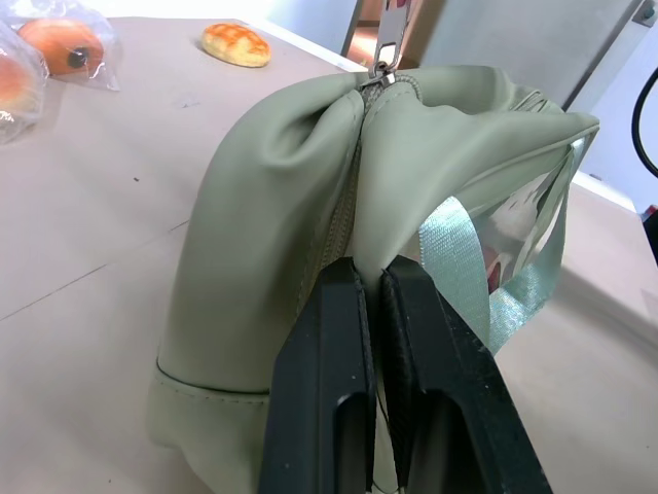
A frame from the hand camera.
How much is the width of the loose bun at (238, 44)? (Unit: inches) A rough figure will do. About 4 in
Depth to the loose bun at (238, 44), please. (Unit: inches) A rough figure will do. About 22 in
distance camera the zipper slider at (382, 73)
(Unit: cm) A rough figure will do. About 12 cm
